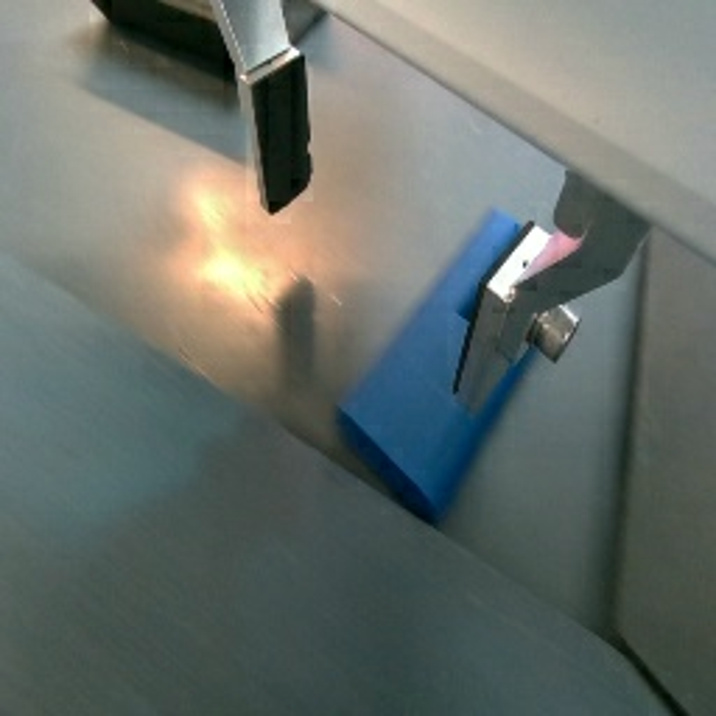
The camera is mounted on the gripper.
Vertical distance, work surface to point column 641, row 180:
4 in
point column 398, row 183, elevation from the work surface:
0 in
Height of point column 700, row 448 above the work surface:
1 in
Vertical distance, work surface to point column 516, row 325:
2 in
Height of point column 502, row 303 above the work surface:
2 in
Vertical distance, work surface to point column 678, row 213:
4 in
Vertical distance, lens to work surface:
5 in
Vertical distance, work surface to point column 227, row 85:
0 in
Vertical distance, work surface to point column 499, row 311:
2 in
